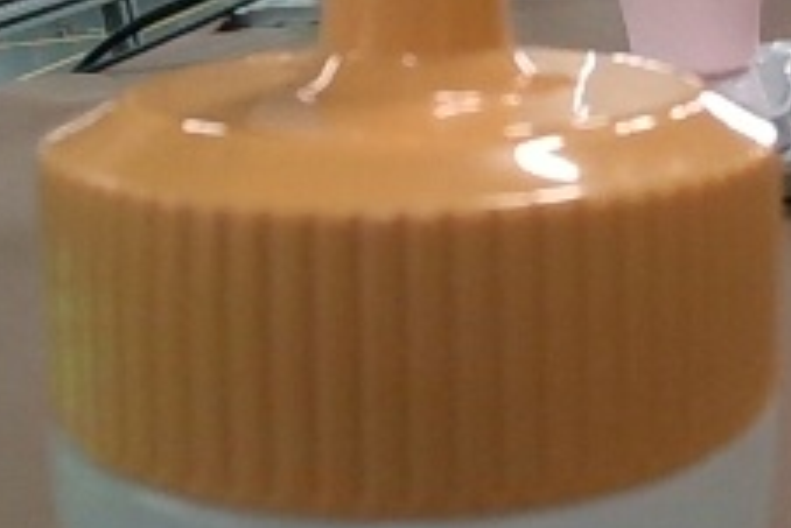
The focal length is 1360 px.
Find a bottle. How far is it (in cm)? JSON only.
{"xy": [400, 281], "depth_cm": 8.0}
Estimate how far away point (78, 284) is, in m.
0.09
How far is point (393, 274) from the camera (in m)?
0.08
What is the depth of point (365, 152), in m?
0.09
